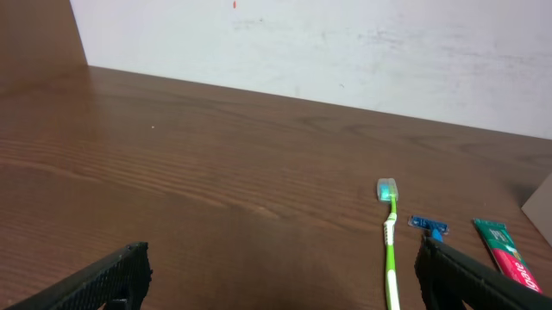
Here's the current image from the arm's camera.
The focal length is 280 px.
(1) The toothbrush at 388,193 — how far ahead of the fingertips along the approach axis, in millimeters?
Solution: About 228mm
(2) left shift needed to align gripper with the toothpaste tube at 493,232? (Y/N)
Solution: N
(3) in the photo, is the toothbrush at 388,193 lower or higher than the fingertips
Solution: Higher
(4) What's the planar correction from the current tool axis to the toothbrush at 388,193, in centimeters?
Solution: 14.0cm to the right and 12.7cm down
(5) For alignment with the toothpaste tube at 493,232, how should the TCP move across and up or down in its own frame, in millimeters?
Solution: 246mm to the right and 145mm down
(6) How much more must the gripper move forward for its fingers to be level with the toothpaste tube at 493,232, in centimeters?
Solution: About 17.5cm
